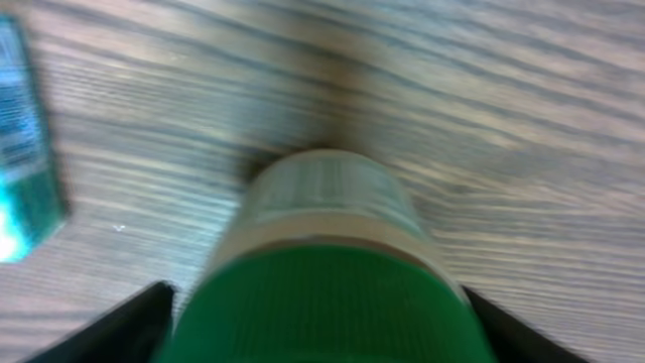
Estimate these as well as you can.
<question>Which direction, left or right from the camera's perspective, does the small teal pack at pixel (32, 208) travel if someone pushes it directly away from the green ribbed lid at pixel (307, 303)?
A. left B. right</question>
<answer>A</answer>
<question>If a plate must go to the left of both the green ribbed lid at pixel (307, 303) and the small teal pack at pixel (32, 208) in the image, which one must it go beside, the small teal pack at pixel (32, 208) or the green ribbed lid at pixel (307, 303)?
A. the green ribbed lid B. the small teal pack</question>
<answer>B</answer>
